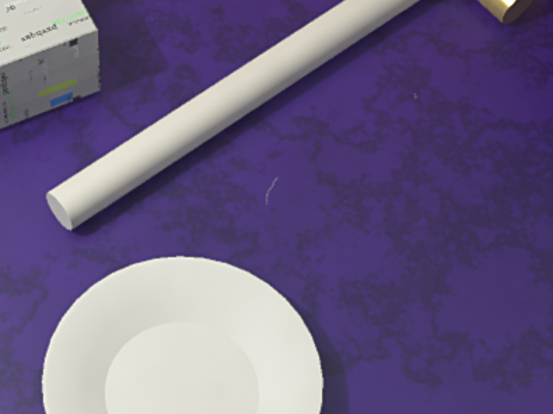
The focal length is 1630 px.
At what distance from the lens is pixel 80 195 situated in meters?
0.91

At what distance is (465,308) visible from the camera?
92.3 centimetres

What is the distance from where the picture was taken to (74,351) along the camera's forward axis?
2.876 ft

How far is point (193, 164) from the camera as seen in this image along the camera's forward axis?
958mm

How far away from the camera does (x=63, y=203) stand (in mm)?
909

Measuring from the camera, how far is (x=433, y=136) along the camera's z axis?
0.98m
